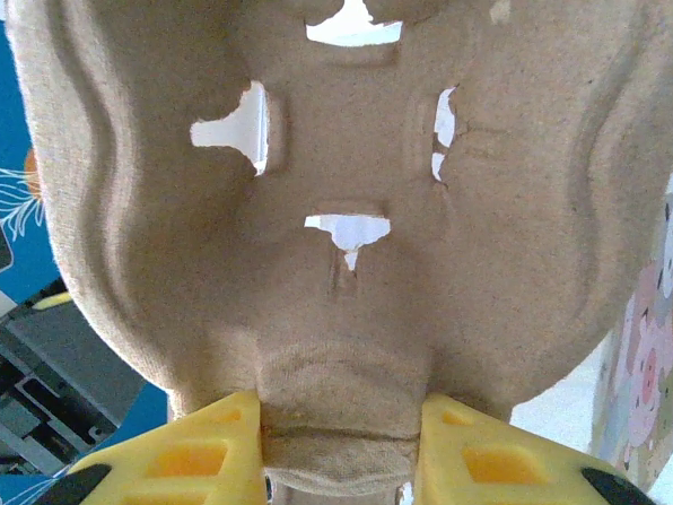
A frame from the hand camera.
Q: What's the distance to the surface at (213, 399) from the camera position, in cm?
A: About 9.4 cm
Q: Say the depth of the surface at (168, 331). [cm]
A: About 8.7 cm
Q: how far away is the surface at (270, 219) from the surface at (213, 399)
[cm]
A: About 4.2 cm
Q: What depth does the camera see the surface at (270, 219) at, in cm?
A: About 10.6 cm
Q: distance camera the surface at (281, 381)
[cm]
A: About 8.2 cm
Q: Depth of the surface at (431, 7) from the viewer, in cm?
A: About 8.6 cm
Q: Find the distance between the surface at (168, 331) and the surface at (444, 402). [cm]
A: About 5.5 cm
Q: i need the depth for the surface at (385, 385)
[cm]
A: About 8.2 cm
